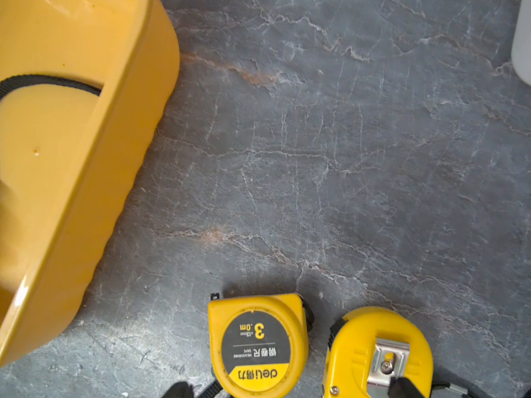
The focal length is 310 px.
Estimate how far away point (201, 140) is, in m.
0.203
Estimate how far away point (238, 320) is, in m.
0.175
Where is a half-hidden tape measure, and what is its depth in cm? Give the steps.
Location: (379, 347)
Edges: (327, 355), (433, 370)
Size in the image = sqrt((433 - 327)^2 + (370 - 355)^2) = 107 px
True size ≈ 5.9 cm
Depth = focal length * true size / size in the image = 310 * 5.9 / 107 = 17.1 cm
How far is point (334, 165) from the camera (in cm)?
19.7
